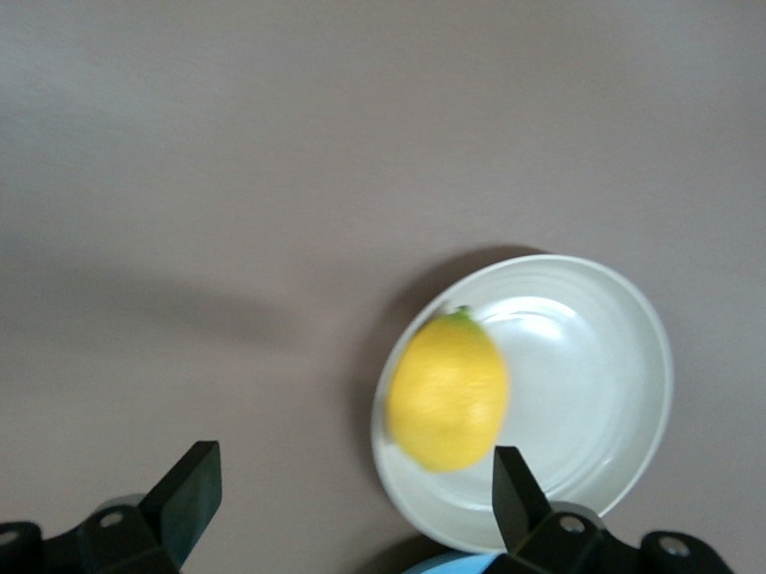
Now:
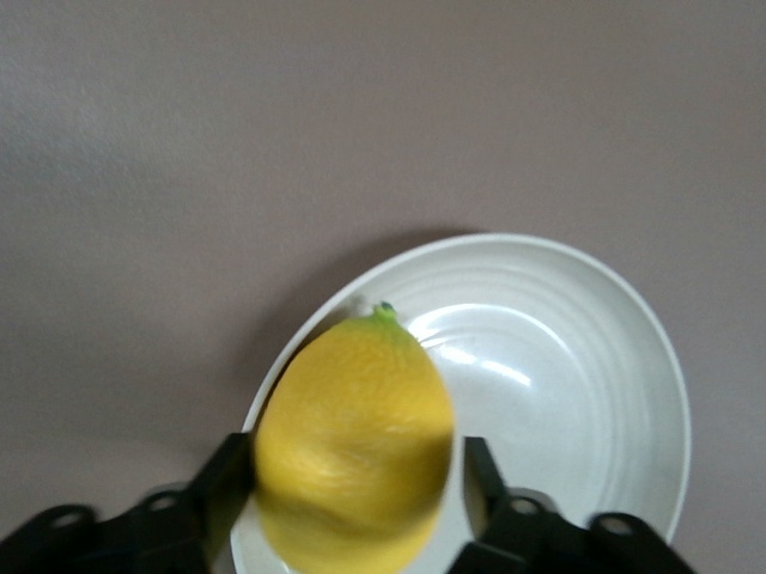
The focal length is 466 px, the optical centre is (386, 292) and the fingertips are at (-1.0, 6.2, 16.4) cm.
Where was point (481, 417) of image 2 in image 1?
[525, 370]
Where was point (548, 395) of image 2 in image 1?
[571, 353]
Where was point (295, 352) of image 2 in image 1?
[411, 337]
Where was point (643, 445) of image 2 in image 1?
[638, 384]
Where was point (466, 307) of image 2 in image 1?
[513, 299]
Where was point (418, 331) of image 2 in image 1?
[481, 315]
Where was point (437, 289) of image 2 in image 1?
[494, 289]
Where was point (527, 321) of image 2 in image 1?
[555, 305]
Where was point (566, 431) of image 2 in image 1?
[583, 376]
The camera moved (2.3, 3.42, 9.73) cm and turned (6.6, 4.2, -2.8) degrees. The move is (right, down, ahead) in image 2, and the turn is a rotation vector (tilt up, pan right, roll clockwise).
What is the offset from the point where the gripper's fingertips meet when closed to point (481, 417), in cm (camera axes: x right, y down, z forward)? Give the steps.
In image 1: (525, 370)
Lens distortion: small
Without the rotation = (525, 370) rotated by (-6.6, -4.2, 2.8) degrees = (486, 430)
Parallax in y = 430 - 417 = 13 px
Pixels from centre = 430 - 292 = 138 px
Depth = (focal length * move down - pixels from centre * move ahead) / parallax = (466 * 3.42 - 138 * 9.73) / 13 = (1593.72 - 1342.74) / 13 = 250.98 / 13 = 19.3 cm
Right of the camera = (x - centre x) * depth / focal length = (481 - 386) * 19.3 / 466 = 3.9 cm
Down from the camera = (y - centre y) * depth / focal length = (417 - 292) * 19.3 / 466 = 5.2 cm
From the fingertips = (right, down, depth) - fingertips = (3.9, 5.2, 19.3) - (-1.0, 6.2, 16.4) = (4.9, -1.0, 2.9) cm
Is that point where the fingertips would close? no
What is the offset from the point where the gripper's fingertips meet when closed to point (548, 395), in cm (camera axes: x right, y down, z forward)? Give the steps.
In image 1: (571, 353)
Lens distortion: small
Without the rotation = (571, 353) rotated by (-6.6, -4.2, 2.8) degrees = (532, 415)
Parallax in y = 415 - 395 = 20 px
Pixels from centre = 415 - 292 = 123 px
Depth = (focal length * move down - pixels from centre * move ahead) / parallax = (466 * 3.42 - 123 * 9.73) / 20 = (1593.72 - 1196.79) / 20 = 396.93 / 20 = 19.8 cm
Right of the camera = (x - centre x) * depth / focal length = (548 - 386) * 19.8 / 466 = 6.9 cm
Down from the camera = (y - centre y) * depth / focal length = (395 - 292) * 19.8 / 466 = 4.4 cm
From the fingertips = (right, down, depth) - fingertips = (6.9, 4.4, 19.8) - (-1.0, 6.2, 16.4) = (7.9, -1.8, 3.4) cm
Is that point where the fingertips would close? no
